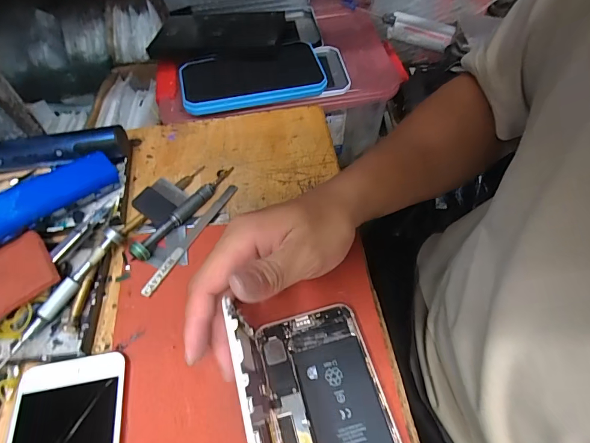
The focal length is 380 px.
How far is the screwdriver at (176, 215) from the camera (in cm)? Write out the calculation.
Opposite edges: (136, 258), (230, 167)
Real span across the line of sight ≈ 12.0 cm
Span in the image = √((230 − 136)² + (258 − 167)²) = 131 px
Depth = focal length × real span ÷ span in the image = 380 × 12.0 ÷ 131 = 34.8 cm
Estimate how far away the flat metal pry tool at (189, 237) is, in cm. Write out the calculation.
Opposite edges: (234, 185), (142, 296)
Real span across the line of sight ≈ 12.7 cm
Span in the image = √((234 − 142)² + (296 − 185)²) = 144 px
Depth = focal length × real span ÷ span in the image = 380 × 12.7 ÷ 144 = 33.5 cm
